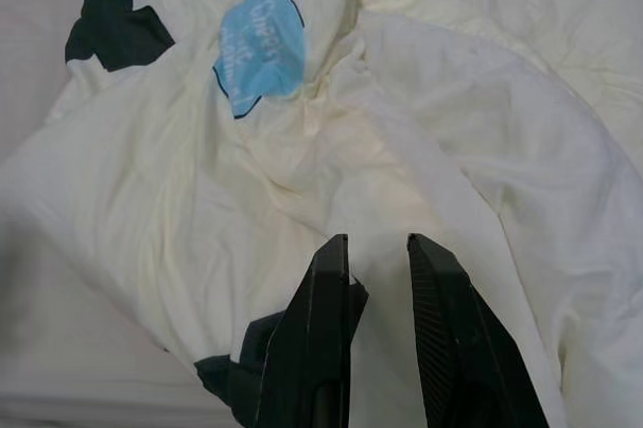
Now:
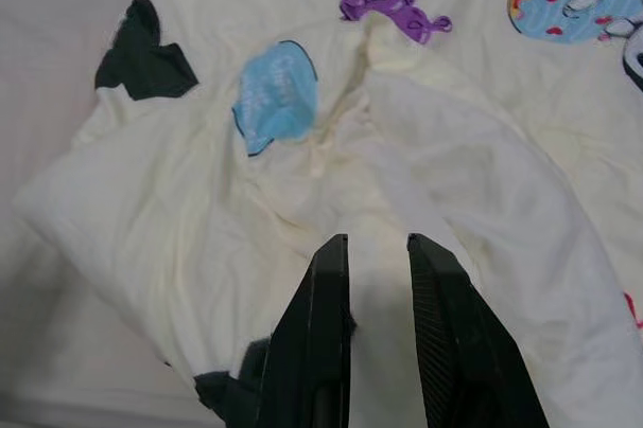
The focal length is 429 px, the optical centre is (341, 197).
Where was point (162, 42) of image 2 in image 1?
[135, 7]
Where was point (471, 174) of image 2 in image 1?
[486, 116]
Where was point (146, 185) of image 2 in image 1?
[125, 159]
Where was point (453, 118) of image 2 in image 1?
[461, 55]
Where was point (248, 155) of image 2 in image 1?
[234, 117]
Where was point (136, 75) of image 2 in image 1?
[108, 44]
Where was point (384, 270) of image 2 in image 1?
[394, 232]
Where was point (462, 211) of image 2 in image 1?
[478, 159]
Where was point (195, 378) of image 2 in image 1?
[196, 365]
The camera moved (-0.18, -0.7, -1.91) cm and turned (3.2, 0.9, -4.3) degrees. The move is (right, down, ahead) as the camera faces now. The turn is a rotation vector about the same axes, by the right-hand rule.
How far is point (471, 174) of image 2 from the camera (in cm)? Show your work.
Match in image 1: (486, 116)
Lens distortion: small
Corrected for the turn = (486, 116) rotated by (-3.2, -0.9, 4.3) degrees = (482, 152)
Parallax in y = 152 - 174 = -22 px
Pixels from centre = 152 - 197 = -45 px
Depth = (focal length * move down - pixels from centre * move ahead) / parallax = (429 * (-0.7) - (-45) * (-1.91)) / (-22) = (-300.3 - 85.95) / (-22) = -386.25 / (-22) = 17.6 cm
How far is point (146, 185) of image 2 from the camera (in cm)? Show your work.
Match in image 1: (125, 159)
Lens distortion: small
Corrected for the turn = (125, 159) rotated by (-3.2, -0.9, 4.3) degrees = (120, 166)
Parallax in x = 120 - 146 = -26 px
Pixels from centre = 120 - 341 = -221 px
Depth = (focal length * move right - pixels from centre * move ahead) / parallax = (429 * (-0.18) - (-221) * (-1.91)) / (-26) = (-77.22 - 422.11) / (-26) = -499.33 / (-26) = 19.2 cm
